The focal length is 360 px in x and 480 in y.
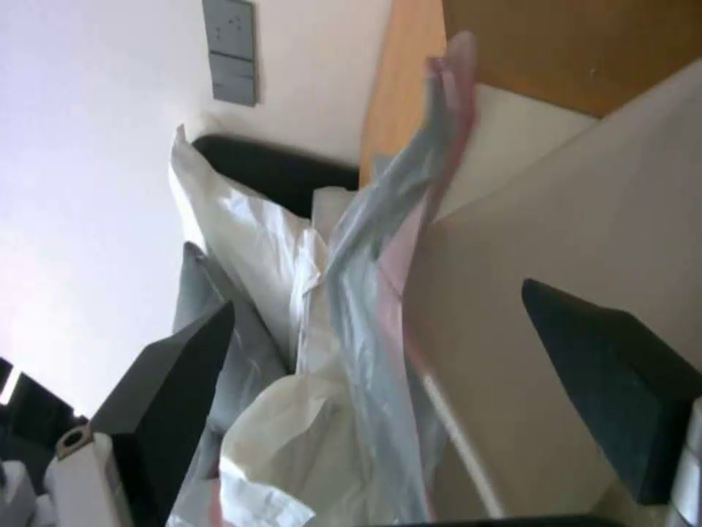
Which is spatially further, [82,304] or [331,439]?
[82,304]

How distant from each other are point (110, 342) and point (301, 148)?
4.713 ft

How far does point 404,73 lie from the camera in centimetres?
45.4

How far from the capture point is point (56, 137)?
826 mm

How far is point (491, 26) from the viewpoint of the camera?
13.05 inches

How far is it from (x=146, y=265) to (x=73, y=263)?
261 mm

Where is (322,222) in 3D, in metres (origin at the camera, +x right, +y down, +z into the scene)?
(-0.061, -0.065, 0.774)

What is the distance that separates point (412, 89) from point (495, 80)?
110mm

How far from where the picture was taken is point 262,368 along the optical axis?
2.331 feet

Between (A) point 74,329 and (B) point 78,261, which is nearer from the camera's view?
(B) point 78,261

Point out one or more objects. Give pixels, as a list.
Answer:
- bag (380, 293)

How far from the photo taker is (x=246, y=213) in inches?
30.55

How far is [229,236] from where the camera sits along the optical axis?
78.0 centimetres

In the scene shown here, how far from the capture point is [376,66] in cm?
68.5

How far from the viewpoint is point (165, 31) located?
2.143ft

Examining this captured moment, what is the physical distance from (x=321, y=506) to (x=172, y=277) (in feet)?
3.247

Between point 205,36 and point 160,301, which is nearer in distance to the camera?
point 205,36

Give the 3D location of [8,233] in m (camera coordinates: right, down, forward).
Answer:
(-1.077, -0.063, 1.102)
